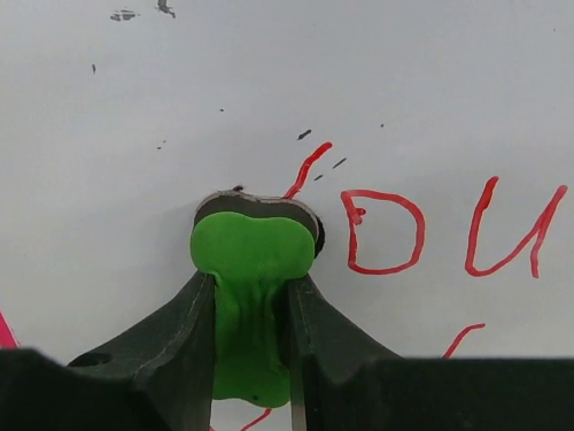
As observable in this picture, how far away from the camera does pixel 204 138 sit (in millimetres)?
130

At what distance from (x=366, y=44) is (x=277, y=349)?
0.288 feet

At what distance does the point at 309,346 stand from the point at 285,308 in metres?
0.042

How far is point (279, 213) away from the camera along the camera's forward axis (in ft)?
0.421

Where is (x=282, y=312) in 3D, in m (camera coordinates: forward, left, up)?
(0.127, 0.001, -0.027)

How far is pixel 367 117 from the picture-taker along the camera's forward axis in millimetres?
129

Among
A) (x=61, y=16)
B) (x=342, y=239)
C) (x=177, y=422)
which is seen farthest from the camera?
(x=342, y=239)

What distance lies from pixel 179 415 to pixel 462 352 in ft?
0.391

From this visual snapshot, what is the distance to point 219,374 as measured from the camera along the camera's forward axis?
12.8 centimetres

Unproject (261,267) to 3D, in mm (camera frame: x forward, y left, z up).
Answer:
(124, 7, -14)

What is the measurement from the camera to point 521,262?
153mm

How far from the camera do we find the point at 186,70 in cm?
12.2

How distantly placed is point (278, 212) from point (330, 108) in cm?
3.3

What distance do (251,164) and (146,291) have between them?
0.193 ft

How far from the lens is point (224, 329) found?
0.413 ft

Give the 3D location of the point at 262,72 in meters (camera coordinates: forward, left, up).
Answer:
(0.123, 0.007, 0.039)

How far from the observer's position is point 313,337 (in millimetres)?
90

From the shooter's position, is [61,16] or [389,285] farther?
[389,285]

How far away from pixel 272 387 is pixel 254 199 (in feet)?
0.181

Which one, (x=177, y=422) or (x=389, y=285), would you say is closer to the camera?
(x=177, y=422)

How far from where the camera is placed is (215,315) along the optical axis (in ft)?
0.409

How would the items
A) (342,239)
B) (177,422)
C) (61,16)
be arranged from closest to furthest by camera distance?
(177,422)
(61,16)
(342,239)
